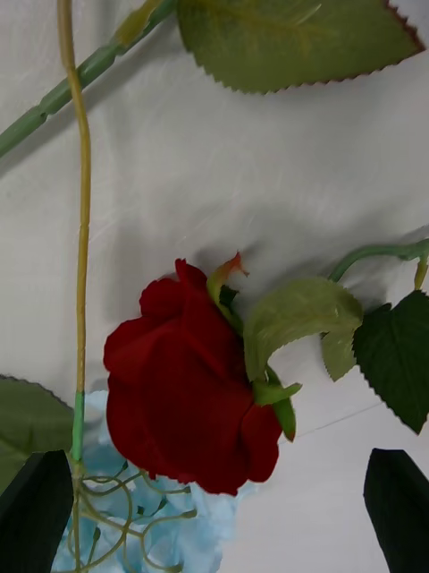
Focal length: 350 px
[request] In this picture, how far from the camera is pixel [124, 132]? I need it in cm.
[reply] 13 centimeters
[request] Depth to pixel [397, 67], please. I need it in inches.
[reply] 5 inches
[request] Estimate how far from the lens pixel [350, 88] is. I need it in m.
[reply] 0.12 meters
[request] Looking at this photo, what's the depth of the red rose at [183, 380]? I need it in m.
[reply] 0.12 meters
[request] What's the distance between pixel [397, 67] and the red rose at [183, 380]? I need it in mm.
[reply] 128 millimeters
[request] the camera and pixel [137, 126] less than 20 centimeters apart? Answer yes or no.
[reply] yes
